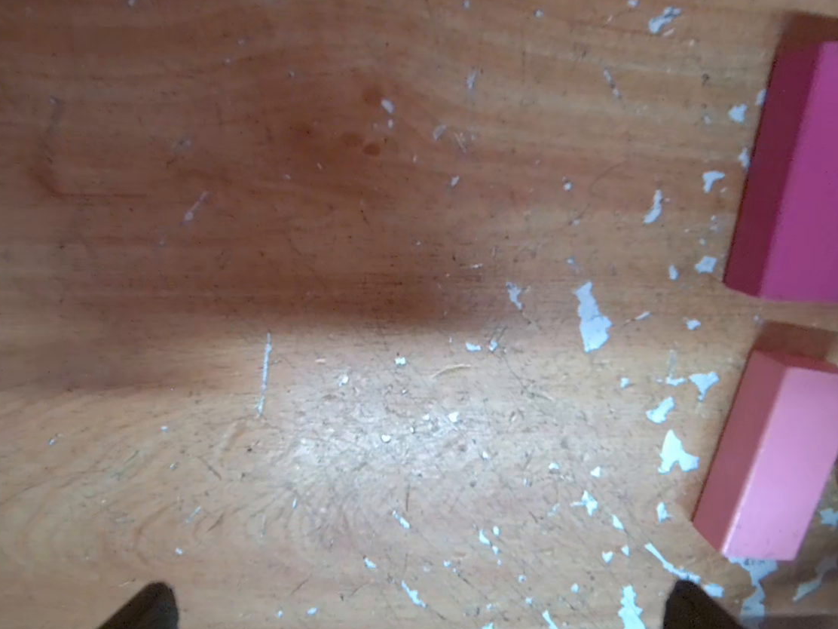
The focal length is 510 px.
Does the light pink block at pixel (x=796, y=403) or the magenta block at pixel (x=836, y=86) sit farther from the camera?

The light pink block.

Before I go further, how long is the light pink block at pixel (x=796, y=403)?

0.063m.

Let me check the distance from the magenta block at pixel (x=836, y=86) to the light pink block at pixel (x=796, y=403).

0.080m.

